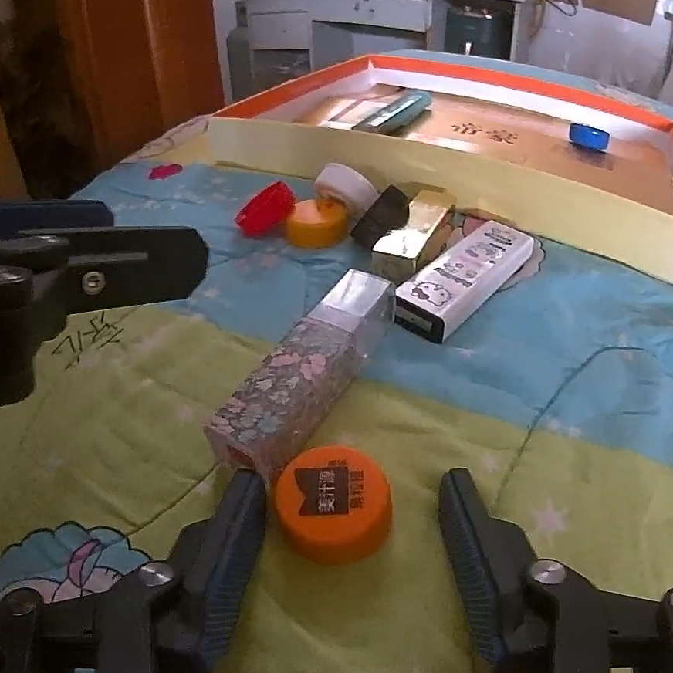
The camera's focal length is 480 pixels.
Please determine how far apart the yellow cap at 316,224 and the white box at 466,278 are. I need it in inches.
2.9
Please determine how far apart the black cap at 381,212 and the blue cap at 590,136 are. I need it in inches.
7.6
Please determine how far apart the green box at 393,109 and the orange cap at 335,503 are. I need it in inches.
11.5
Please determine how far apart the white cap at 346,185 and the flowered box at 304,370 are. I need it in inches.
4.5
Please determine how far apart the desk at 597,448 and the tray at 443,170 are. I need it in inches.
6.0
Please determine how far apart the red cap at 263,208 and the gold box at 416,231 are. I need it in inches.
2.9
